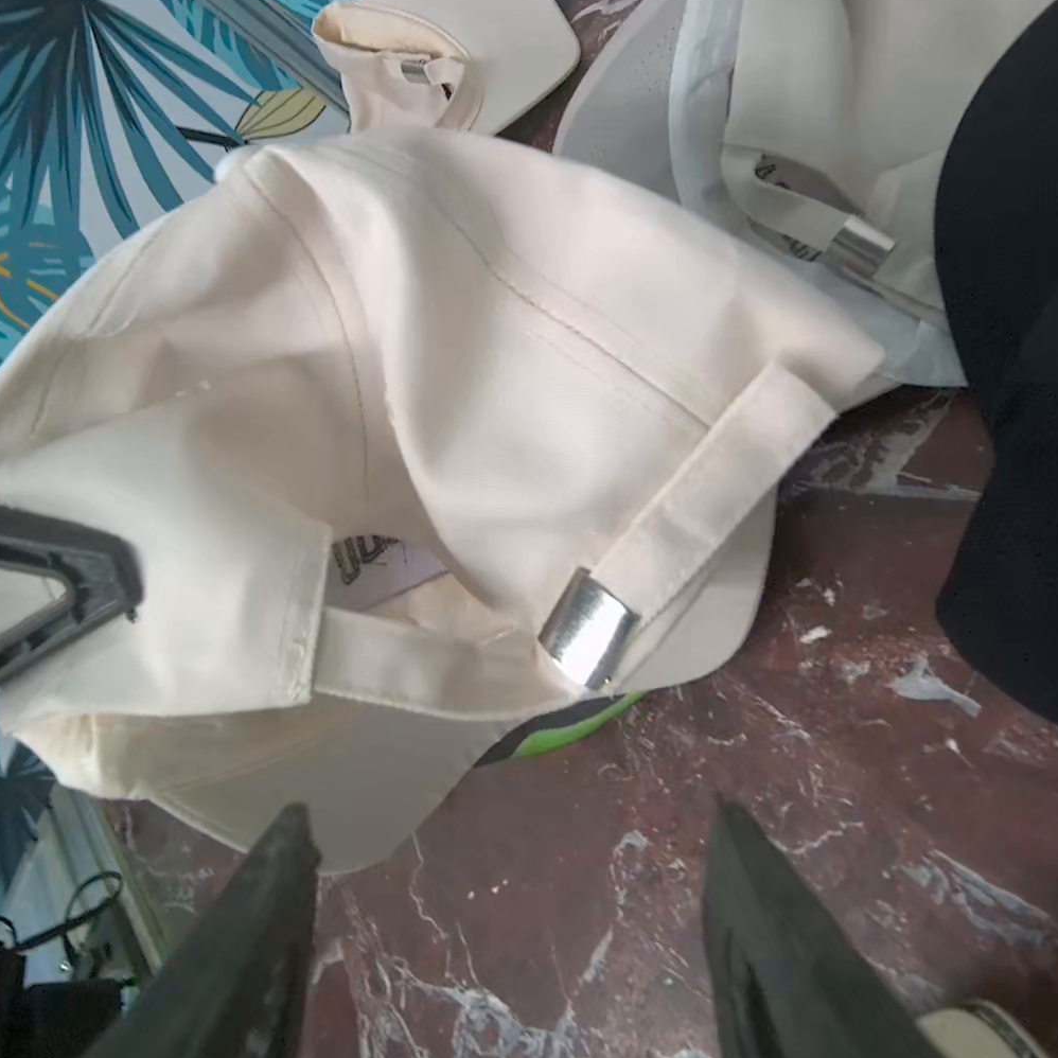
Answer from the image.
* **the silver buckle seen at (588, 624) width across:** 2 centimetres.
